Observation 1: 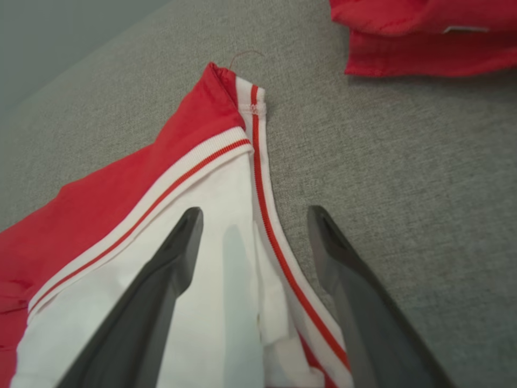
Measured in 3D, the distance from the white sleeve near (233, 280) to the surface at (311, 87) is 4 inches.
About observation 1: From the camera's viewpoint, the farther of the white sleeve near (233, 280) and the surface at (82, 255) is the surface at (82, 255).
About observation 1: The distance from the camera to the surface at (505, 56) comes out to 4 inches.
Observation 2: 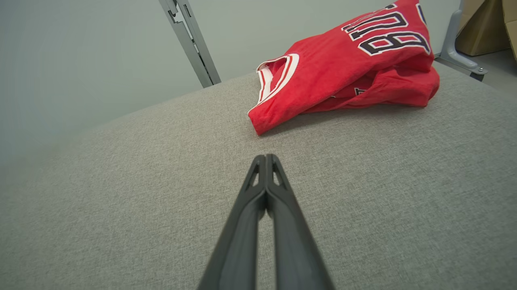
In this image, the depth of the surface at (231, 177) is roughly 8 inches.
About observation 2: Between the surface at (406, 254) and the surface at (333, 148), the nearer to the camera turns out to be the surface at (406, 254).
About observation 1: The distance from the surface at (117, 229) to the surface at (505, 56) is 8 inches.
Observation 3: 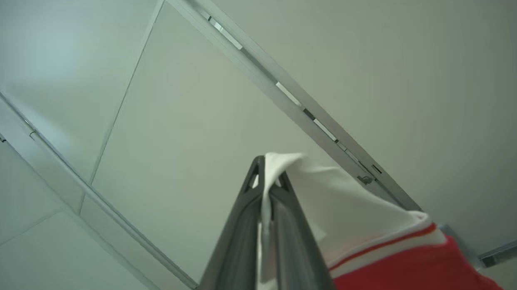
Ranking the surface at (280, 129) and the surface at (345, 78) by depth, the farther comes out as the surface at (280, 129).
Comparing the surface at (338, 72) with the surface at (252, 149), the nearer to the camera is the surface at (338, 72).
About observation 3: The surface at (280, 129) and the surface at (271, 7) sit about 11 inches from each other.
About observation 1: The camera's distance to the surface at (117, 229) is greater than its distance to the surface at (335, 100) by 1 inch.
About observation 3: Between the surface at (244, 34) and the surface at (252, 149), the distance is 12 inches.
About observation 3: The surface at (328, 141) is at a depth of 20 inches.
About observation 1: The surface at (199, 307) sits 5 inches from the camera.
